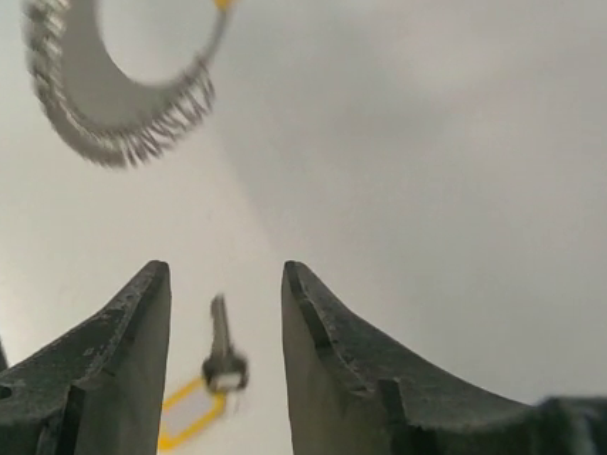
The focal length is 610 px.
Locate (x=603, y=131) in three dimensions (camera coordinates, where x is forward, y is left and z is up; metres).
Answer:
(0.397, -0.183, 0.060)

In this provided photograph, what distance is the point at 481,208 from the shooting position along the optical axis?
37.4cm

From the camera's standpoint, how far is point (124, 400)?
7.9 centimetres

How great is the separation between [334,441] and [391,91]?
1.107 feet

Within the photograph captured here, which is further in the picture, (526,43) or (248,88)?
(526,43)

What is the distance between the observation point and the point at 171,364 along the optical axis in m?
0.330

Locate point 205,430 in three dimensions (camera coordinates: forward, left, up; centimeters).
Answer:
(32.3, 5.2, -10.7)

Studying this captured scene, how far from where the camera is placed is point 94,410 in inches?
2.56

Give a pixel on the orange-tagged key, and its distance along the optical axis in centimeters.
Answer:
[221, 347], 33.5 centimeters

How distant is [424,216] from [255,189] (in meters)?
0.100

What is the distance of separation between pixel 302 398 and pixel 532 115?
0.335 m

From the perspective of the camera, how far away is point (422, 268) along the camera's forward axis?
1.180ft

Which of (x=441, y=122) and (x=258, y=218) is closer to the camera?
(x=258, y=218)

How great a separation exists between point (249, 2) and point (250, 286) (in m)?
0.191

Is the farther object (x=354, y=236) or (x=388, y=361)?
(x=354, y=236)

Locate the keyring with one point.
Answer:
(114, 127)

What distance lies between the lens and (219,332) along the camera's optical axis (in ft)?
1.107

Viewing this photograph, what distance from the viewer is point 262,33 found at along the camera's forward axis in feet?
1.295

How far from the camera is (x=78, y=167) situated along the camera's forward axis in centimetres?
35.6
